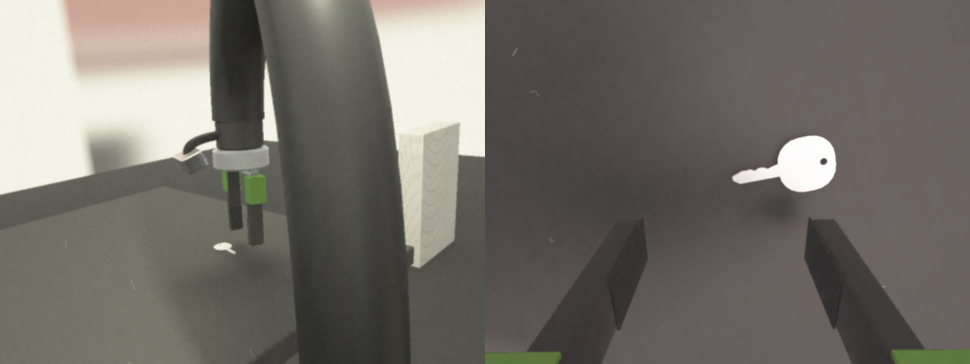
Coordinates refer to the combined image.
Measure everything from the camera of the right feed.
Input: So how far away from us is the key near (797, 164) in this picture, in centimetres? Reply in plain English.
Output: The depth of the key near (797, 164) is 14.6 centimetres.
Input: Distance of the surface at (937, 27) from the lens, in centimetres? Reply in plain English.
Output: The surface at (937, 27) has a depth from the camera of 12.8 centimetres.
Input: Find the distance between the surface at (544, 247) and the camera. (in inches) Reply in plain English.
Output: The camera is separated from the surface at (544, 247) by 6.6 inches.
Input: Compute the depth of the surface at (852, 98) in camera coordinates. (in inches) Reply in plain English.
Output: Along the camera's viewing axis, the surface at (852, 98) is 5.4 inches out.
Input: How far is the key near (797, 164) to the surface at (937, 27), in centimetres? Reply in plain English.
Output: Between the key near (797, 164) and the surface at (937, 27), the distance is 8.1 centimetres.
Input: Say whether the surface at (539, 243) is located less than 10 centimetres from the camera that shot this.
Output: no
